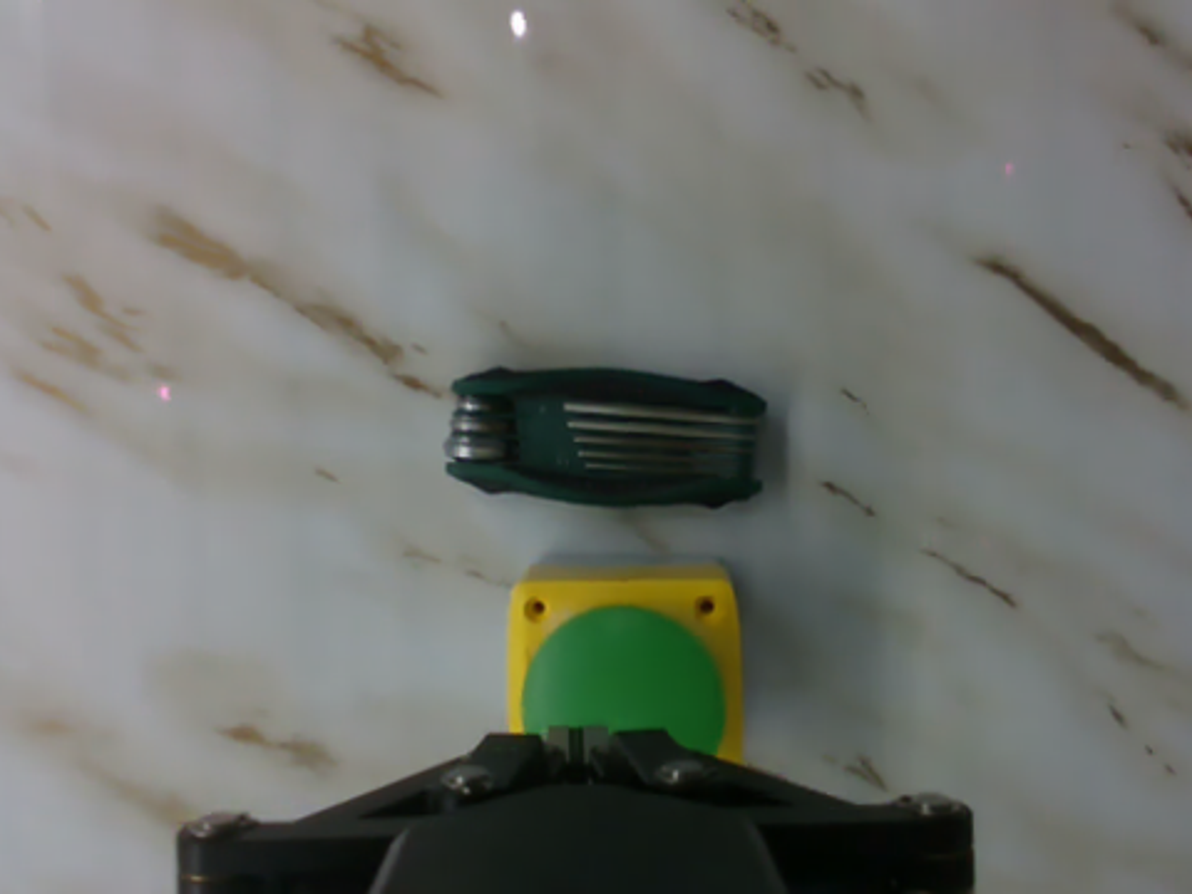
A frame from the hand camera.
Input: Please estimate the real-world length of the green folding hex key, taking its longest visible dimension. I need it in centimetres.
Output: Around 11 cm
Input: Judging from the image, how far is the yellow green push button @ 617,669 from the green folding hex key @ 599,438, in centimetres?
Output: Around 9 cm
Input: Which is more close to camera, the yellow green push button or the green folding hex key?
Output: The yellow green push button
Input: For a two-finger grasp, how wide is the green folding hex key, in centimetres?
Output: Around 5 cm
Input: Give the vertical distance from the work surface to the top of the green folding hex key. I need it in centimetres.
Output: Around 2 cm
